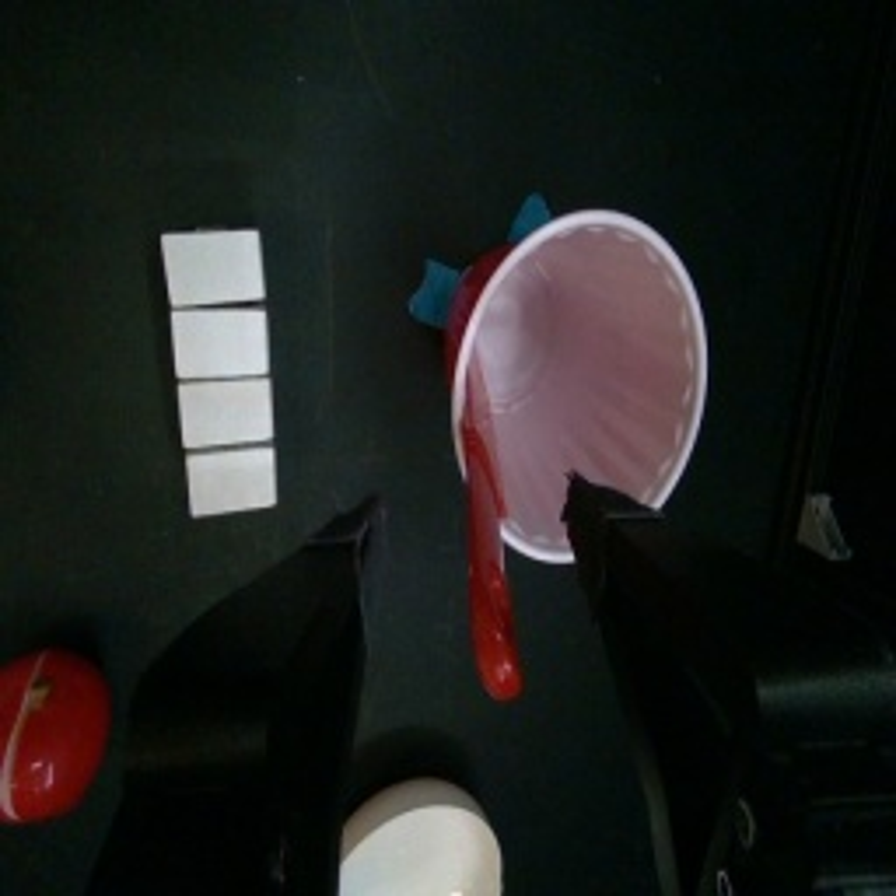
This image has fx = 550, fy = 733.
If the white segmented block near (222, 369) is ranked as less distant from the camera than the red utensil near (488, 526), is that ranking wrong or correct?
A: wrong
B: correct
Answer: A
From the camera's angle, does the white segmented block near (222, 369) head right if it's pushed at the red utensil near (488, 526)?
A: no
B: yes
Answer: B
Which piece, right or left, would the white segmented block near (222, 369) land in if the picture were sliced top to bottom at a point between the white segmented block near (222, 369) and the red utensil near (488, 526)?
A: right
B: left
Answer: B
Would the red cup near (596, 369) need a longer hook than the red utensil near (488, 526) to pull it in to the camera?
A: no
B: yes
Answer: B
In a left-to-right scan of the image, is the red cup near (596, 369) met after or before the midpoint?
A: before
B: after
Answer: B
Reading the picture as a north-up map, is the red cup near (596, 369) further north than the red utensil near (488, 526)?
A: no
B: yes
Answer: B
